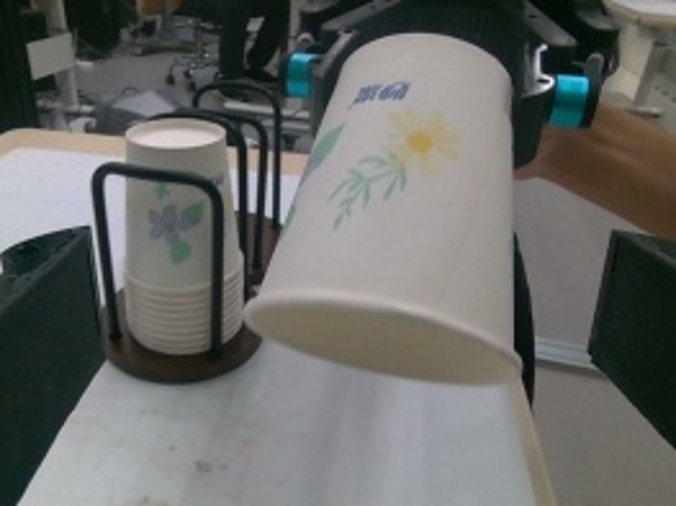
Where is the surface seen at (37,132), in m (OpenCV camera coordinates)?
(-0.393, -0.158, 0.694)

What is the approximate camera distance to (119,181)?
0.561 m

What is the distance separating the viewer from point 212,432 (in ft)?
0.963

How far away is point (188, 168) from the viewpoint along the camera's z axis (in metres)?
0.279

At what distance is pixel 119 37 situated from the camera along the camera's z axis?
364.2cm

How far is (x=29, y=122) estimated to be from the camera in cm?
133.4

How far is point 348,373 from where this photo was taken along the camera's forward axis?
0.345 metres

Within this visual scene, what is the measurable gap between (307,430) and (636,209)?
228mm

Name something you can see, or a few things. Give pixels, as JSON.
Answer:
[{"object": "black wire holder", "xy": [176, 355]}]

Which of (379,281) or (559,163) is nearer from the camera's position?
(379,281)

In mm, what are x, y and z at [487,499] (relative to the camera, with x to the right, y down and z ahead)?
(72, 120, 278)

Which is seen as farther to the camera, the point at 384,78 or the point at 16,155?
the point at 16,155

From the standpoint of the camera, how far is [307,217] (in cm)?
12.8

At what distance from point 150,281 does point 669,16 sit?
299.4 centimetres

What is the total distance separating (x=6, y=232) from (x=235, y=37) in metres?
2.715

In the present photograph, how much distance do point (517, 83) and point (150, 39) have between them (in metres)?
4.184

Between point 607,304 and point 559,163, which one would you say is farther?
point 559,163

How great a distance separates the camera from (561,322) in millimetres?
1465
